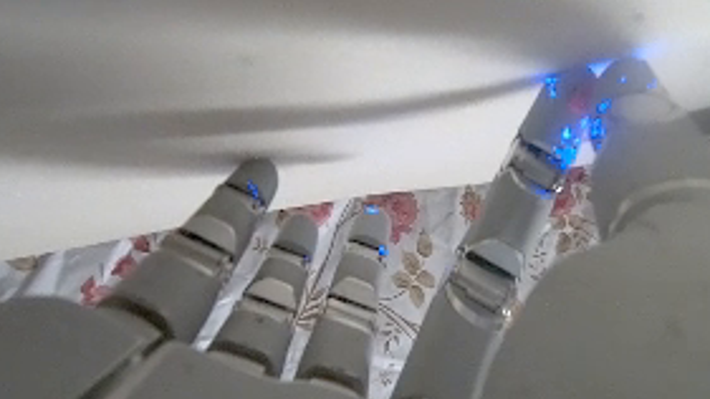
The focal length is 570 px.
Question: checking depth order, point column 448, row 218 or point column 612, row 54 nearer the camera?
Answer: Point column 612, row 54

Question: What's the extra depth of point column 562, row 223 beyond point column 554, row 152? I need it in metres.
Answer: 0.512 m

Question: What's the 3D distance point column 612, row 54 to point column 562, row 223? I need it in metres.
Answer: 0.541 m

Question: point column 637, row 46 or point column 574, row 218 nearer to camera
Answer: Point column 637, row 46

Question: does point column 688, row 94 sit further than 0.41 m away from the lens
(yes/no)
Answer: No

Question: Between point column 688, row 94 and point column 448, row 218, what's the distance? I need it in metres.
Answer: 0.382 m

